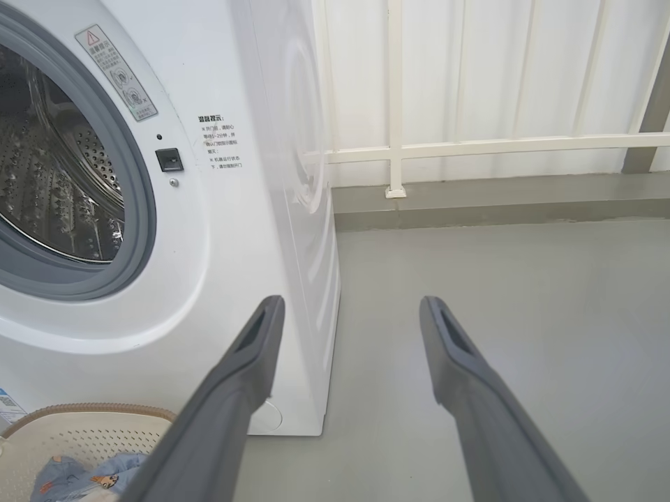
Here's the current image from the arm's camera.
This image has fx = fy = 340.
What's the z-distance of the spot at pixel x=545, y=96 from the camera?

39.0 inches

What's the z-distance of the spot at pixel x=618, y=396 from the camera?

21.3 inches

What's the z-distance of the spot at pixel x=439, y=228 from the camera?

43.1 inches

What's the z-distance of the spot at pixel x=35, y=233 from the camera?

18.9 inches

